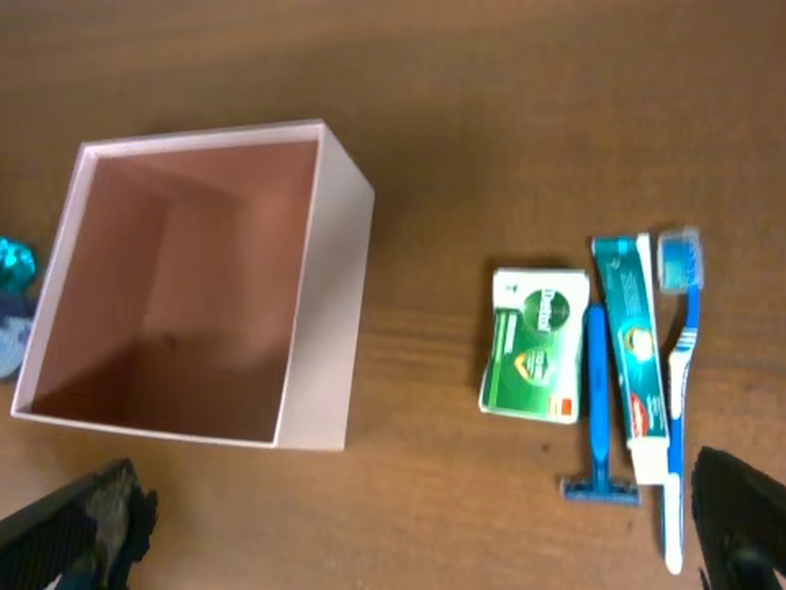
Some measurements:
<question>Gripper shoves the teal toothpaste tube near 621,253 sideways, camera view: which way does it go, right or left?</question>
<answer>Right.</answer>
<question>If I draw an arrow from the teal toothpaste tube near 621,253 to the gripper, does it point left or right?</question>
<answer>Left.</answer>
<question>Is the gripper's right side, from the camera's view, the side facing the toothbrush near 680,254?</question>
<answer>Yes.</answer>
